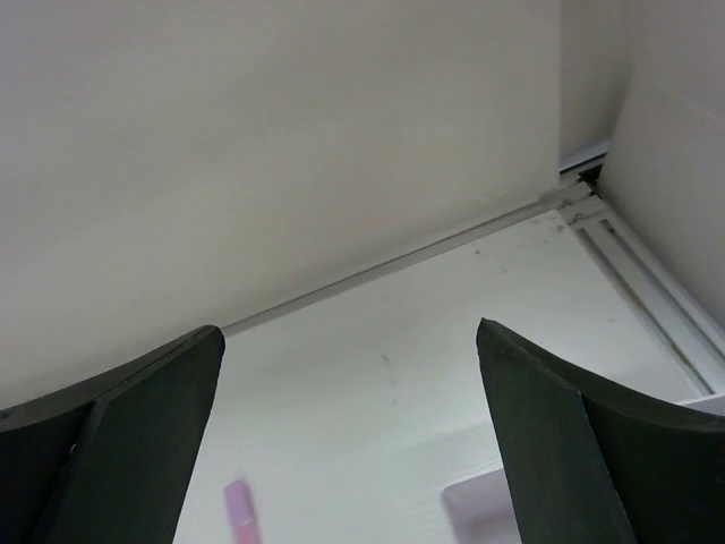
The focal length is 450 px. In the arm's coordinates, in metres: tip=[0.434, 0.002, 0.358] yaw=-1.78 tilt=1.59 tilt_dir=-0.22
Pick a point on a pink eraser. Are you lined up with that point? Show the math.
Pink eraser: at (238, 493)
Going straight down, the gripper lands at: (462, 496)
Error right in the image ≈ -0.247 m
Error up in the image ≈ 0.053 m
Image right, in the arm's axes = (cos(yaw), sin(yaw)) = (cos(-1.78), sin(-1.78)) = (-0.208, -0.978)
Image up, in the arm's axes = (-sin(yaw), cos(yaw)) = (0.978, -0.208)
Move = error right × image right + error up × image up = -0.247 × (-0.208, -0.978) + 0.053 × (0.978, -0.208) = (0.103, 0.231) m
Goal = tip + move = (0.434, 0.002) + (0.103, 0.231) = (0.537, 0.233) m
Length of the move = √(0.103² + 0.231²) = 0.253 m
Lined up (within 0.02 m)? 0.253 ≥ 0.02, so no
